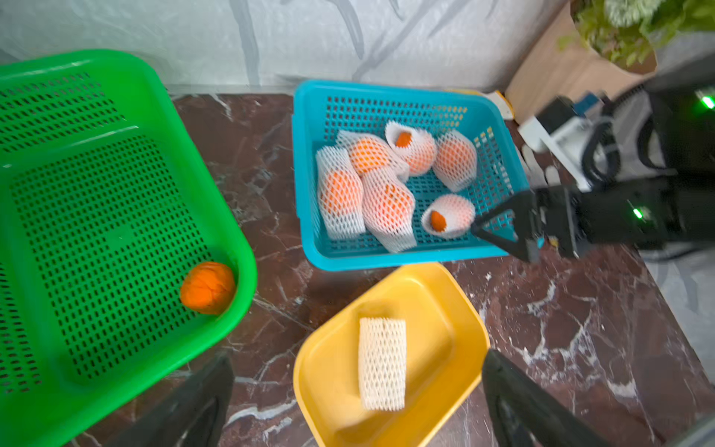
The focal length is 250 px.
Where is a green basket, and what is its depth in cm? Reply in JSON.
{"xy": [115, 215], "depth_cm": 33.8}
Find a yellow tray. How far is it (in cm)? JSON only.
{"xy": [418, 295], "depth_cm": 40.0}
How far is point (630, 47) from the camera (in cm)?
39.8
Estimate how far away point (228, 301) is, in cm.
29.9
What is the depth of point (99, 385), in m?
0.281
